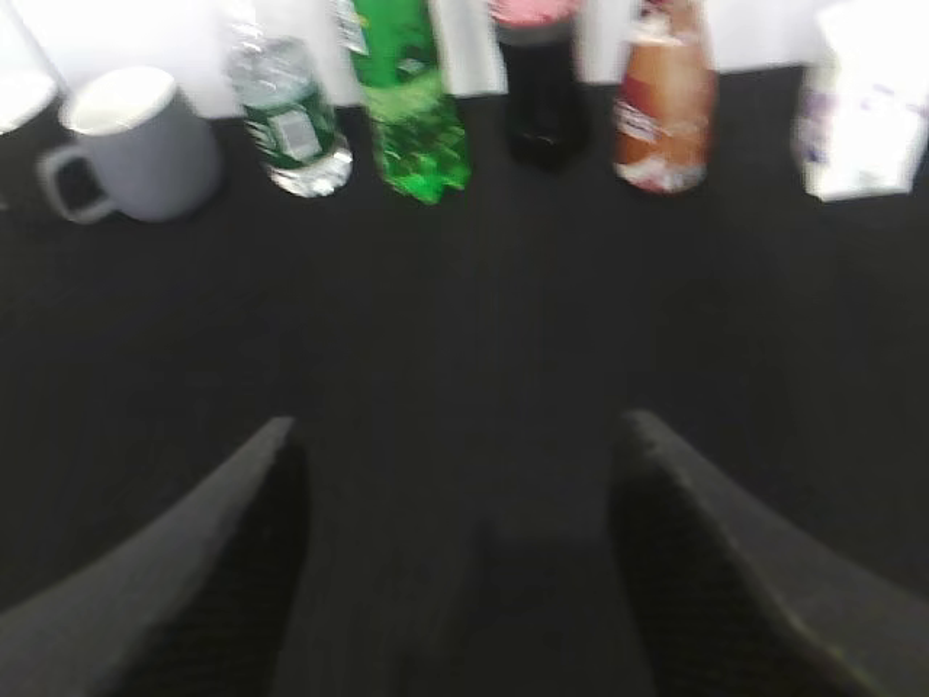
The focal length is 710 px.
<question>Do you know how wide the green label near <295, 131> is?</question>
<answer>5.7 cm</answer>
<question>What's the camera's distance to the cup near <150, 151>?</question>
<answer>49.2 cm</answer>
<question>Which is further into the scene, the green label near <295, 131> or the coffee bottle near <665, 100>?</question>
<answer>The green label</answer>
